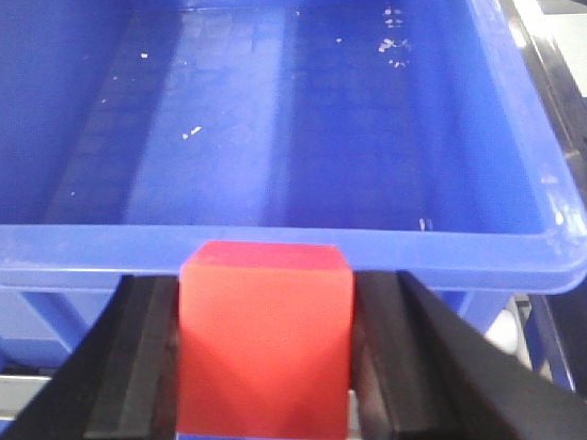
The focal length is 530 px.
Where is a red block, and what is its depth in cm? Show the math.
Pixel: (266, 355)
Endpoints: (179, 338), (350, 343)
Span in the image = √((350 - 179)² + (343 - 338)²) = 171 px
Physical span ≈ 3.2 cm
Depth = focal length · physical span / span in the image = 530 · 3.2 / 171 = 9.9 cm
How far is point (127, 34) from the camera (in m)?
0.620
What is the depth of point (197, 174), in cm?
46.6
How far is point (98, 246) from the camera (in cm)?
21.7
